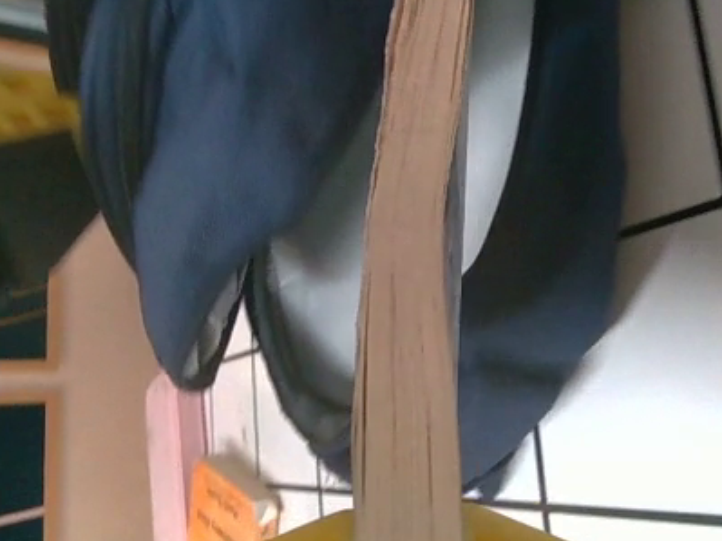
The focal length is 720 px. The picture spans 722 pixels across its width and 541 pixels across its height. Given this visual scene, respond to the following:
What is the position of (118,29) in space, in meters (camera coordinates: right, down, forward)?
(-0.065, -0.064, 0.193)

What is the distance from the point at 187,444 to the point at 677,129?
51.1 cm

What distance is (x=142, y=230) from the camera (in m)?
0.210

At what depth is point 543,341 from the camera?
0.259 m

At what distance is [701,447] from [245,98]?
17.9 cm

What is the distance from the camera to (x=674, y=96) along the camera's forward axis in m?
0.242

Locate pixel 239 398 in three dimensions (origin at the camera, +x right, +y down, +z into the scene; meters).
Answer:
(-0.097, 0.103, 0.576)

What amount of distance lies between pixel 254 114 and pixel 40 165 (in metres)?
0.078

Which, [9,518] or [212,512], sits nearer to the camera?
[212,512]

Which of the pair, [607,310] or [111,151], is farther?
[607,310]

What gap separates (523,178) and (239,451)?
39.9cm

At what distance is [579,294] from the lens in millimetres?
251

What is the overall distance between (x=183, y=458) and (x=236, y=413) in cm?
8.7

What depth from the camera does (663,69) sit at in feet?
0.808

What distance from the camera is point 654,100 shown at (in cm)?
25.0

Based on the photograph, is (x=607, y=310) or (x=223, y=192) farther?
(x=607, y=310)

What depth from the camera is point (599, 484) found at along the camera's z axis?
26.2cm

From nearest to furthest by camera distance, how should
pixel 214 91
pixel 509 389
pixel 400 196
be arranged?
pixel 400 196
pixel 214 91
pixel 509 389

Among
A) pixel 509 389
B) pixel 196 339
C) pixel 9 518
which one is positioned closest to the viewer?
pixel 196 339

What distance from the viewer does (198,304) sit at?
0.219m

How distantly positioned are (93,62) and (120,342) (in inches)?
24.17

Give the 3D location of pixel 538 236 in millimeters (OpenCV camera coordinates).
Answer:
(62, -12, 249)

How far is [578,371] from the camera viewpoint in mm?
266
